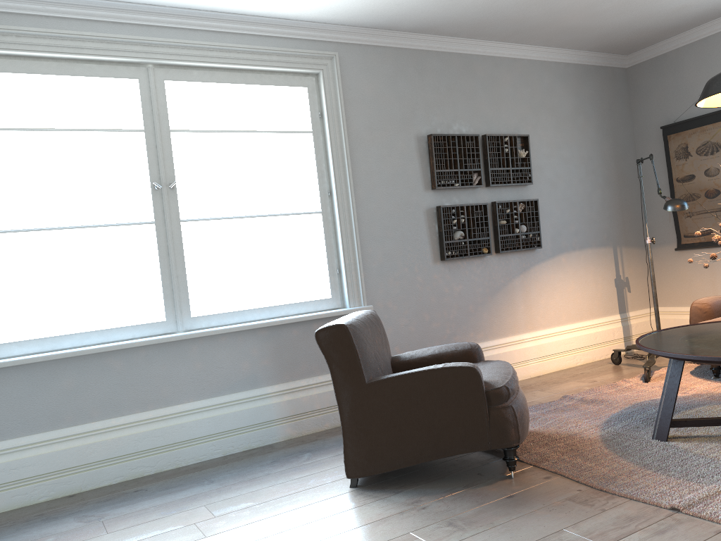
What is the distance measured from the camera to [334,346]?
116 inches

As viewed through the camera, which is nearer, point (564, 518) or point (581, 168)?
point (564, 518)

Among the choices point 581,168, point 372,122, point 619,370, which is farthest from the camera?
point 581,168

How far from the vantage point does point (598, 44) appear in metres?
5.42

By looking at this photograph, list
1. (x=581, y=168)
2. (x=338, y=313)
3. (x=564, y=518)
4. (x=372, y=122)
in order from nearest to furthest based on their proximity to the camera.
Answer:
(x=564, y=518) → (x=338, y=313) → (x=372, y=122) → (x=581, y=168)

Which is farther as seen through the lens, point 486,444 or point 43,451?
point 43,451

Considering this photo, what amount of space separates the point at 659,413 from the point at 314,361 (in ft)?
6.87

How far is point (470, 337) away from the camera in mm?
4848

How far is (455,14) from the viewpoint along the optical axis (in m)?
4.39

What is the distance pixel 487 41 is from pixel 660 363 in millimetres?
2943

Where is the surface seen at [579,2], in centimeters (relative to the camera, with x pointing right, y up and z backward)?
(155, 187, -444)

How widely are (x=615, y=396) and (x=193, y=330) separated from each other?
2.70 meters

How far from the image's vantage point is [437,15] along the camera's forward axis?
4367 mm

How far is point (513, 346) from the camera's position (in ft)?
16.5

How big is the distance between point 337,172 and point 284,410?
1.64 meters

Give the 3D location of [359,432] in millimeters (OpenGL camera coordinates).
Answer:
(-5, -779, -2935)

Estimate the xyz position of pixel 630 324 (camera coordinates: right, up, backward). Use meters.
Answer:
(2.47, -0.53, -5.71)

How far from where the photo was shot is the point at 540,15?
4590mm

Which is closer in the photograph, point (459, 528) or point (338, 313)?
point (459, 528)

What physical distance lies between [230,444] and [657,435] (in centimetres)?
241

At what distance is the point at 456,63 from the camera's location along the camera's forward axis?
4943mm

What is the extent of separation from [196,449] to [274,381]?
24.7 inches

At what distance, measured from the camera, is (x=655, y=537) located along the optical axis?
84.7 inches
